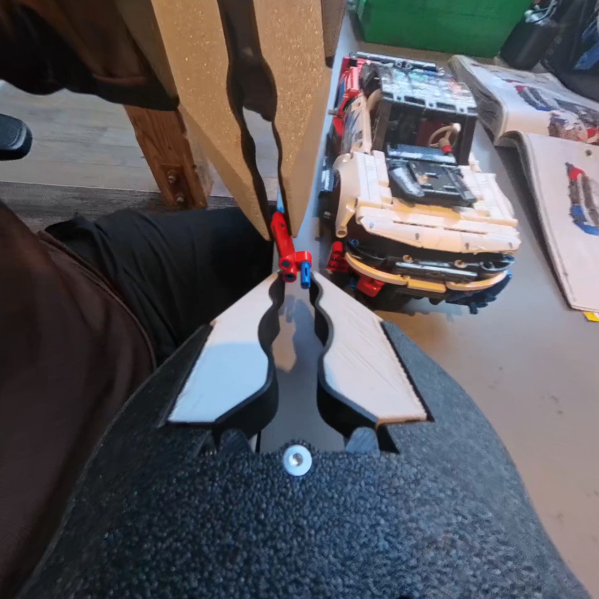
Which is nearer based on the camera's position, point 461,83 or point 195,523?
point 195,523

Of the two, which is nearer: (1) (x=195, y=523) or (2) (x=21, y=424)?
(1) (x=195, y=523)

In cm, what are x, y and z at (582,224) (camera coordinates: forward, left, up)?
(26.7, -30.0, 7.9)

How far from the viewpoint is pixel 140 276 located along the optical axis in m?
0.298

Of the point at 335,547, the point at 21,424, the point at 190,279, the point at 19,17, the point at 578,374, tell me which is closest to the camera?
the point at 335,547

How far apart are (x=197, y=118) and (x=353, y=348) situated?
11.0cm

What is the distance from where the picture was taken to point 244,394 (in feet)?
0.226

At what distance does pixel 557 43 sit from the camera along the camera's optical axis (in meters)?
0.475

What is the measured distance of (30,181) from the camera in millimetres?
1155

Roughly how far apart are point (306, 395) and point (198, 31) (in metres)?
0.186

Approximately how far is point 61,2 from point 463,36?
2.087 feet

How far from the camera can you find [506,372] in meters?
0.188

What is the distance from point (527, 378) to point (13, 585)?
33.2 cm

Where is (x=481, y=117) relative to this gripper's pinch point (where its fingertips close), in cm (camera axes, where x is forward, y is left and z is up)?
(21.5, -26.7, 25.2)

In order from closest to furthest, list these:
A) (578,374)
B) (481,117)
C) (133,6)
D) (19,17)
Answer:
(133,6)
(19,17)
(578,374)
(481,117)

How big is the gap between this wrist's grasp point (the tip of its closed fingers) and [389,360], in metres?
0.085

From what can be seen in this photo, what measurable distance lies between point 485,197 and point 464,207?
20mm

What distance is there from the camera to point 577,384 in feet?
0.618

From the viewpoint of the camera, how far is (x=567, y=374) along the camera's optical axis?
19.2 cm

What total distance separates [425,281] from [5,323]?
24.5cm

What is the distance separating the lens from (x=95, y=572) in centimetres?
3.8

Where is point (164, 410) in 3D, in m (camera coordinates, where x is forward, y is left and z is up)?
(0.065, 0.035, -0.029)

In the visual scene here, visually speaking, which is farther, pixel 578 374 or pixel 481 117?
pixel 481 117

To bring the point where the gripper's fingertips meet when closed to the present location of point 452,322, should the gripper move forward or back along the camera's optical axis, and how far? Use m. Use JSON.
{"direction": "forward", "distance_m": 0.052}

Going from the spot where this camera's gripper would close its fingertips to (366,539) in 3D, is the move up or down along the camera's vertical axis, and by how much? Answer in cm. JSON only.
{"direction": "down", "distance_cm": 5.4}

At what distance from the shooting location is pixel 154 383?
7.2 centimetres

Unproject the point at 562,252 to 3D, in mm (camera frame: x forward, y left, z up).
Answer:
(245, -256, 46)
